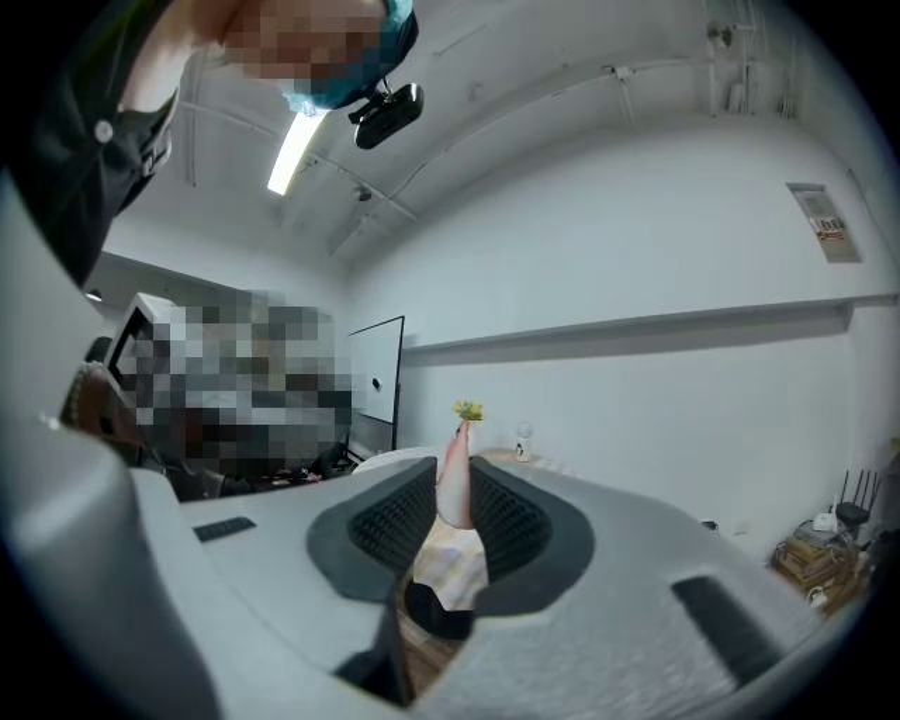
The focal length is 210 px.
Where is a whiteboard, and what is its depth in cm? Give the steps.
Position in the image: (376, 346)
Endpoints: (367, 415), (377, 325)
Size in the image = √((377 − 367)² + (415 − 325)²) = 91 px
Physical size ≈ 89.6 cm
Depth = focal length × physical size ÷ size in the image = 210 × 89.6 ÷ 91 = 206.8 cm
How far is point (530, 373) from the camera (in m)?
1.336
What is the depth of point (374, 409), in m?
1.862
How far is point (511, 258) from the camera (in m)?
1.417
